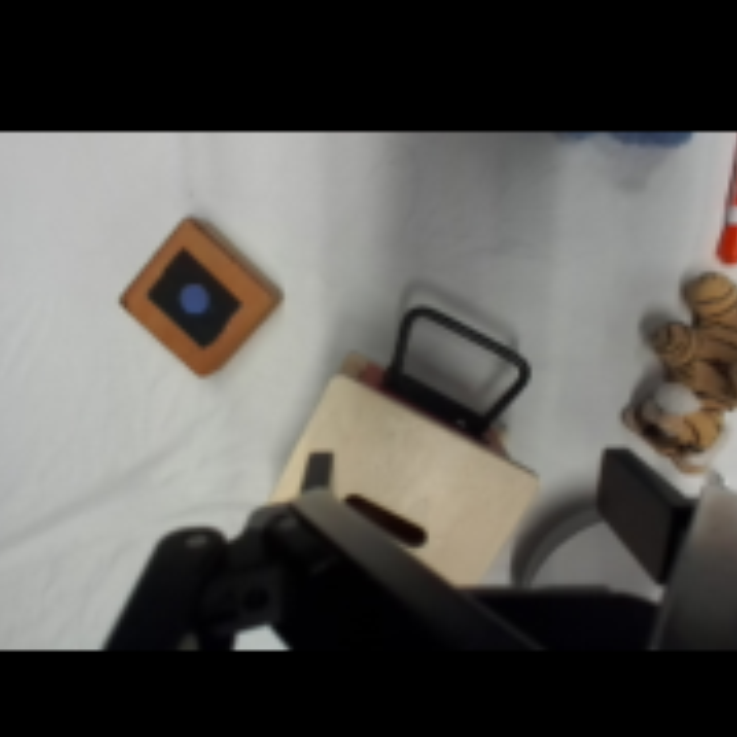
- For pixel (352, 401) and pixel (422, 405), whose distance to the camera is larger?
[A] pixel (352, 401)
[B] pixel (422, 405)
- [B]
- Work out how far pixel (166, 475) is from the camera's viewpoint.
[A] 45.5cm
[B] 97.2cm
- [A]
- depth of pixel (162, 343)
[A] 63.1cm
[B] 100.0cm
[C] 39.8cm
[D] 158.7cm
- [C]
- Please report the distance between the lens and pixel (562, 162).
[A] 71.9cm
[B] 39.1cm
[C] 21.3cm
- [B]
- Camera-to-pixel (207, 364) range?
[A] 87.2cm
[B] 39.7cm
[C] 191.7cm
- [B]
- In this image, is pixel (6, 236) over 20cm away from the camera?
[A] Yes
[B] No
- [A]
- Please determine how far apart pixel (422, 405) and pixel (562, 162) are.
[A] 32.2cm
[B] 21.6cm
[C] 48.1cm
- [B]
